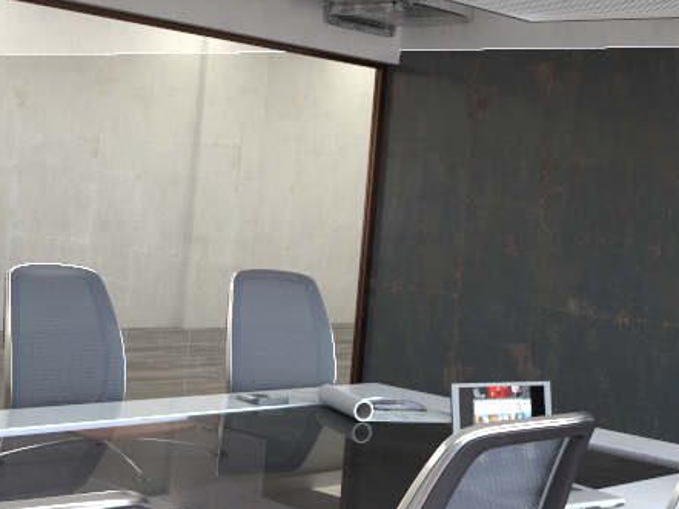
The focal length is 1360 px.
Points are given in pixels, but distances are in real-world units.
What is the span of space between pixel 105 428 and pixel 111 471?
0.60m

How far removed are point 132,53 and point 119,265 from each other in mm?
1243

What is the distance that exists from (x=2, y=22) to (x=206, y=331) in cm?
237

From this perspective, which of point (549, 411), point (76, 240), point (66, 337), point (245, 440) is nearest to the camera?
point (549, 411)

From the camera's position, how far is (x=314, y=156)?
915 cm

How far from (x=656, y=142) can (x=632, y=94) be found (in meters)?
0.34

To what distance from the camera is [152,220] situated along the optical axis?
8.19 m

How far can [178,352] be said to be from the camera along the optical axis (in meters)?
8.45

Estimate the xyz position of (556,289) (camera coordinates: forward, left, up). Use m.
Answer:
(8.58, -1.37, -0.22)

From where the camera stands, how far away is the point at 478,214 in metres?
9.01

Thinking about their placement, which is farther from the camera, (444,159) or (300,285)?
(444,159)

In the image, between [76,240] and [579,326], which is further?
[579,326]

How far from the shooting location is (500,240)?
8.89 meters

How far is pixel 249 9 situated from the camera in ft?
27.7

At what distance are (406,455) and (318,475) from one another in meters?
0.45

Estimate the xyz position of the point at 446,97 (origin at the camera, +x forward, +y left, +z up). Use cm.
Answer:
(921, -73, 107)

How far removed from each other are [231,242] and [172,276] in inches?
19.9

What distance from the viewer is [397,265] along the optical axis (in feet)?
31.1

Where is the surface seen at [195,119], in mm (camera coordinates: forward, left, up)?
(8358, 882, 831)

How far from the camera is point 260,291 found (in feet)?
18.1

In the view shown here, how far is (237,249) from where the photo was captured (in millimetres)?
8718

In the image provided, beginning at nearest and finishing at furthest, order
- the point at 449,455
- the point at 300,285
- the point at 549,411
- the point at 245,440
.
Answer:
the point at 449,455 < the point at 549,411 < the point at 245,440 < the point at 300,285
